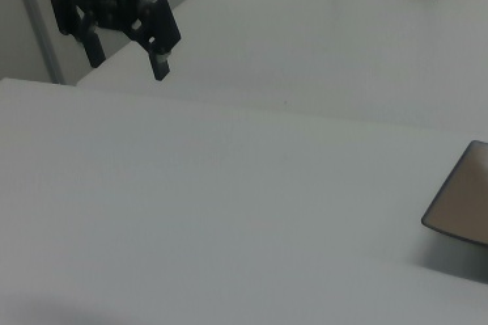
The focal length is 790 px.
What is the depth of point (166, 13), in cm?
85.5
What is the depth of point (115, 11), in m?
0.859
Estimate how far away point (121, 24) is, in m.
0.862
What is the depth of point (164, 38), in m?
0.855
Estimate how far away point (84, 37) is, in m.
0.913
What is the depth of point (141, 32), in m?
0.870
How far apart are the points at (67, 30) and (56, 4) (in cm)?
3.5
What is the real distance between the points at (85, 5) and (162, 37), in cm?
9.9
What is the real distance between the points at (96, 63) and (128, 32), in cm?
9.8
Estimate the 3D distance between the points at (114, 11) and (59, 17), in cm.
8.9
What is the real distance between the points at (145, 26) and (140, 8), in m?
0.030
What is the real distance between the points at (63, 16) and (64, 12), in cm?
0.6
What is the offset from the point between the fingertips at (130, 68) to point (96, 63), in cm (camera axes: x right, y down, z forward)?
-4.2, -0.7, 1.1
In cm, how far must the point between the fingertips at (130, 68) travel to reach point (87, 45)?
5.6
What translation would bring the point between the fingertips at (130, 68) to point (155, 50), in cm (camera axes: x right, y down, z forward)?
3.7, -1.4, -6.0
